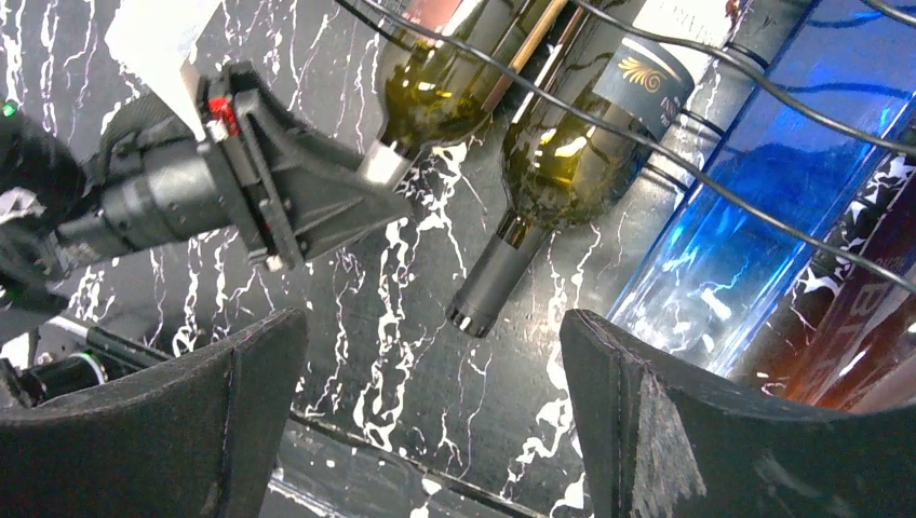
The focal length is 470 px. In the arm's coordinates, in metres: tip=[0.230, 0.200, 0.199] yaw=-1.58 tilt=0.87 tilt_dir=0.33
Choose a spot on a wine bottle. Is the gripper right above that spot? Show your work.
Wine bottle: at (624, 78)
Where the gripper would land: (543, 272)
Error right in the image ≈ 0.054 m
Error up in the image ≈ 0.100 m
Image right, in the arm's axes = (cos(yaw), sin(yaw)) = (cos(-1.58), sin(-1.58)) = (-0.009, -1.000)
Image up, in the arm's axes = (-sin(yaw), cos(yaw)) = (1.000, -0.009)
Move = error right × image right + error up × image up = 0.054 × (-0.009, -1.000) + 0.100 × (1.000, -0.009) = (0.100, -0.055) m
Goal = tip + move = (0.230, 0.200) + (0.100, -0.055) = (0.330, 0.145) m
Length of the move = √(0.100² + (-0.055)²) = 0.114 m
Lined up (within 0.02 m)? 0.114 ≥ 0.02, so no
